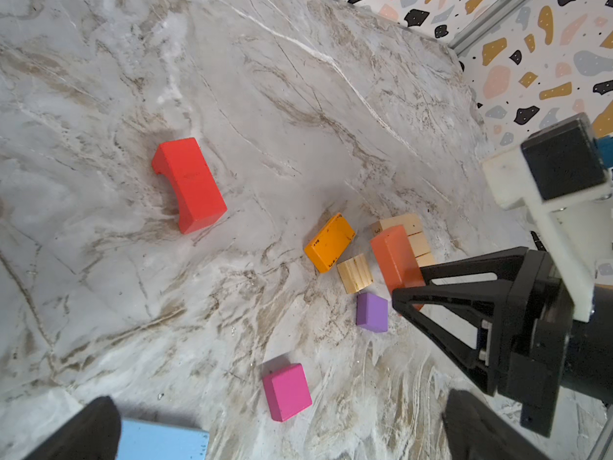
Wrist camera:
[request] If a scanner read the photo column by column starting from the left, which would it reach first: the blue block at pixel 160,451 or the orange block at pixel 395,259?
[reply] the blue block
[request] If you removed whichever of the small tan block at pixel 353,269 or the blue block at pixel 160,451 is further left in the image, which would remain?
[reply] the small tan block
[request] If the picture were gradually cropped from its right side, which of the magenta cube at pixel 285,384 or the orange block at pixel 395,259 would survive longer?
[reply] the magenta cube
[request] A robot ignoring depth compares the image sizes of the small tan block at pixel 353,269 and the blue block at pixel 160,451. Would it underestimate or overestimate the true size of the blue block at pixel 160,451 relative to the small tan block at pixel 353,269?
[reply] overestimate
